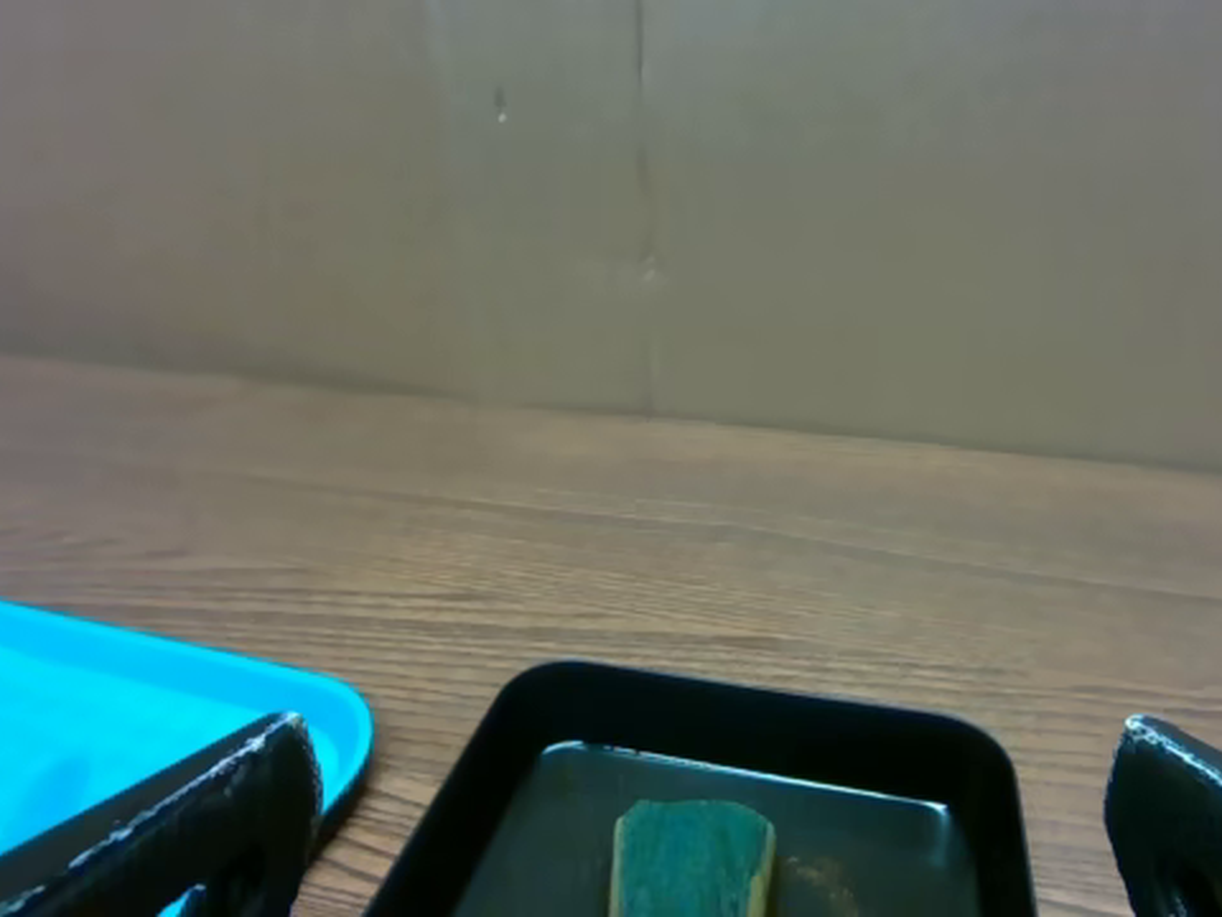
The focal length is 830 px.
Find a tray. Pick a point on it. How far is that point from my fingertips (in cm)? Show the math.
Where the fingertips would meet: pixel (706, 758), depth ≈ 9.5 cm
Tray: pixel (877, 780), depth ≈ 31.5 cm
Forward = object depth - fingertip depth = 31.5 - 9.5 = 22.0 cm
Right of the fingertips ≈ 6.5 cm
Down from the fingertips ≈ 9.0 cm
Total distance = √(forward² + right² + down²) = √(22.0² + 6.5² + 9.0²) = 24.6 cm
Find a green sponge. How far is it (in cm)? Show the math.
Pixel: (696, 849)
Edges: (614, 858), (772, 858)
Apparent span = 772 - 614 = 158 px
Actual span ≈ 5.0 cm
Depth = focal length · actual span / apparent span = 830 · 5.0 / 158 = 26.3 cm
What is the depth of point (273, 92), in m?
0.61
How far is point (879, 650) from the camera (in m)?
0.41
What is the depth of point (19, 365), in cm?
75.3
